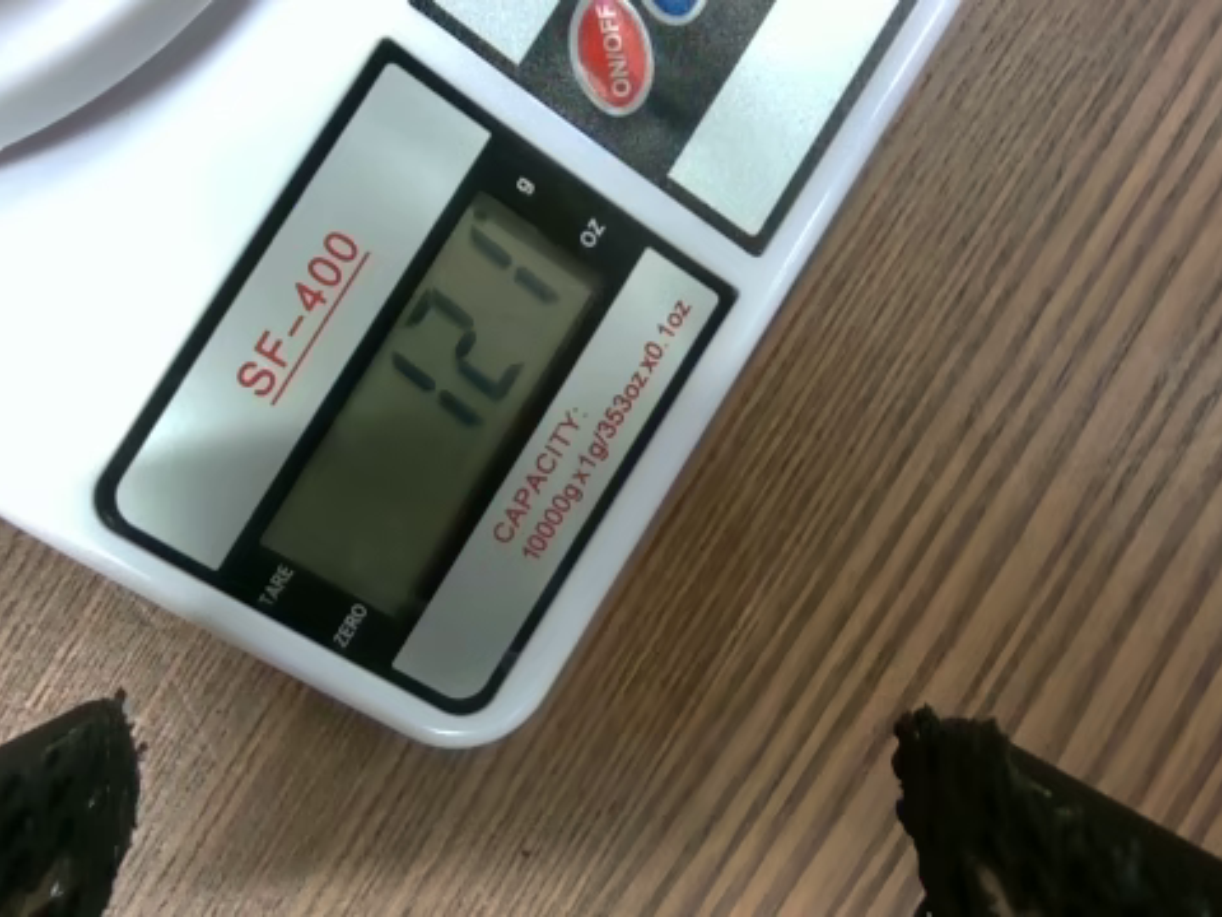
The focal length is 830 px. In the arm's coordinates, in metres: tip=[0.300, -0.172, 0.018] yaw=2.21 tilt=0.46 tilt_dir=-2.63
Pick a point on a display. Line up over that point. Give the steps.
Display: at (375, 508)
Where the gripper would land: (526, 715)
Error right in the image ~ -0.019 m
Error up in the image ~ 0.028 m
Image right, in the arm's axes = (cos(yaw), sin(yaw)) = (cos(2.21), sin(2.21)) = (-0.597, 0.803)
Image up, in the arm's axes = (-sin(yaw), cos(yaw)) = (-0.803, -0.597)
Move = error right * image right + error up * image up = -0.019 * (-0.597, 0.803) + 0.028 * (-0.803, -0.597) = (-0.011, -0.032) m
New position = tip + move = (0.300, -0.172) + (-0.011, -0.032) = (0.289, -0.204) m
Length of the move = sqrt((-0.011)**2 + (-0.032)**2) = 0.034 m
Lined up before the move (within 0.02 m)? 0.034 >= 0.02, so no
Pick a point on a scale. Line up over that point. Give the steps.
Scale: at (314, 329)
Where the gripper would land: (526, 715)
Error right in the image ~ -0.027 m
Error up in the image ~ 0.050 m
Image right, in the arm's axes = (cos(yaw), sin(yaw)) = (cos(2.21), sin(2.21)) = (-0.597, 0.803)
Image up, in the arm's axes = (-sin(yaw), cos(yaw)) = (-0.803, -0.597)
Move = error right * image right + error up * image up = -0.027 * (-0.597, 0.803) + 0.050 * (-0.803, -0.597) = (-0.024, -0.052) m
New position = tip + move = (0.300, -0.172) + (-0.024, -0.052) = (0.276, -0.224) m
Length of the move = sqrt((-0.024)**2 + (-0.052)**2) = 0.057 m
Lined up before the move (within 0.02 m)? 0.057 >= 0.02, so no
